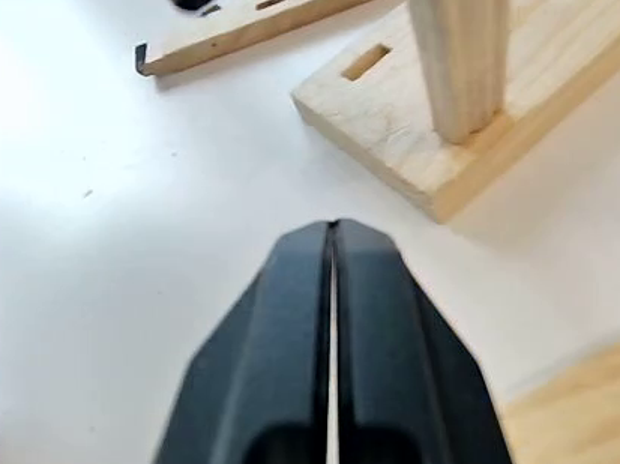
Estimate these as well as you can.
closest to lens, the surface at (143, 207) or the surface at (481, 168) - the surface at (481, 168)
closest to lens, the surface at (446, 147) or the surface at (194, 44) - the surface at (446, 147)
closest to lens, the surface at (159, 96) or the surface at (254, 158) - the surface at (254, 158)
